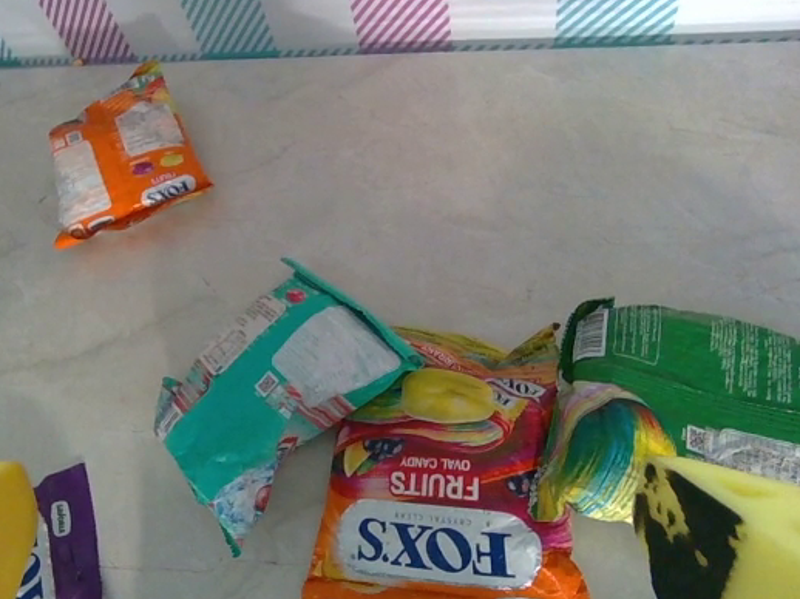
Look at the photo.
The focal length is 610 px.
If a divider were set up midway between the green packet at (x=701, y=385) and the teal packet at (x=277, y=385), which compartment would the green packet at (x=701, y=385) end up in, from the camera's view: left or right?
Answer:
Right.
If the robot's leftward approach in the camera view was meant to end in line with the green packet at (x=701, y=385), which error did it make, stopped short or overshot?
Answer:
Overshot.
